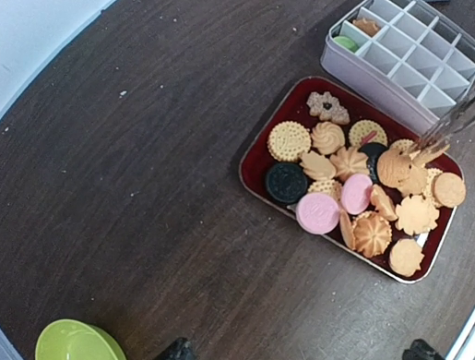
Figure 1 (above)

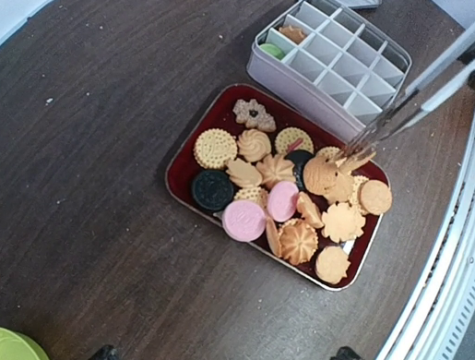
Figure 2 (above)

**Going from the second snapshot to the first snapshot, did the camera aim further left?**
Yes

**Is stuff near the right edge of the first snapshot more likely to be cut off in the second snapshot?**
No

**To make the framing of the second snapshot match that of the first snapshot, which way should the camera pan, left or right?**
Left

